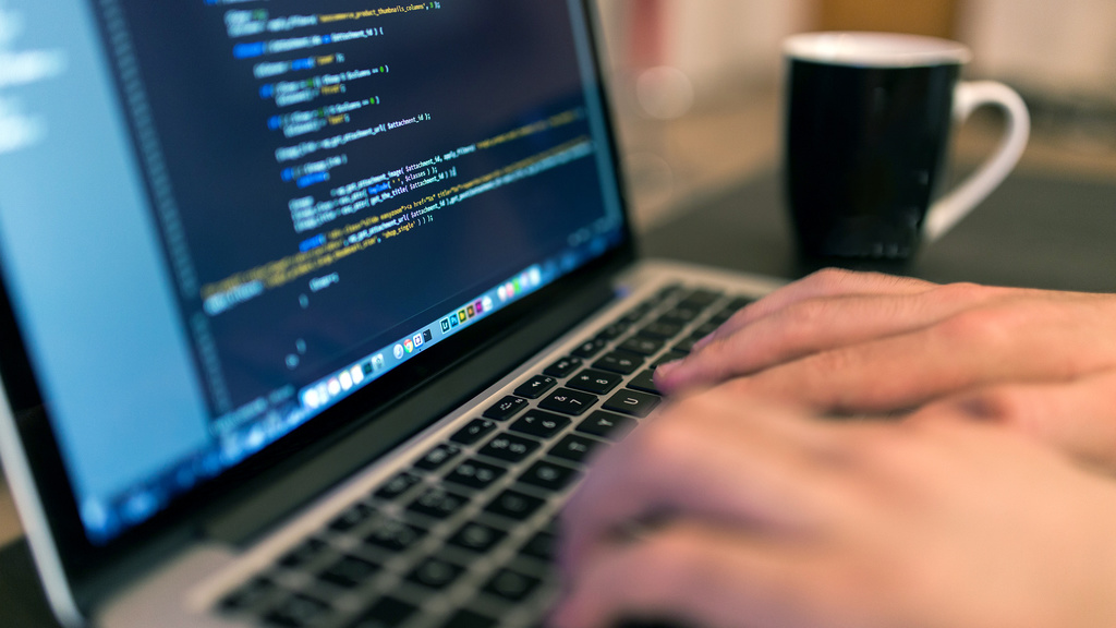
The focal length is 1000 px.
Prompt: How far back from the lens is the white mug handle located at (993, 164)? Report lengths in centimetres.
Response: ~46.4 cm.

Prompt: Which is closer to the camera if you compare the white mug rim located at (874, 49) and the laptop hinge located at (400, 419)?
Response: The laptop hinge.

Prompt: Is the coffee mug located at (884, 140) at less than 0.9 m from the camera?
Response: Yes.

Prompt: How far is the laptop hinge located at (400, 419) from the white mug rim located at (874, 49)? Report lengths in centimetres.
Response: ~30.2 cm.

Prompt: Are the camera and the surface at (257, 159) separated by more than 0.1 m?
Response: Yes.

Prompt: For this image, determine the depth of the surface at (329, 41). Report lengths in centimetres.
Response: ~31.7 cm.

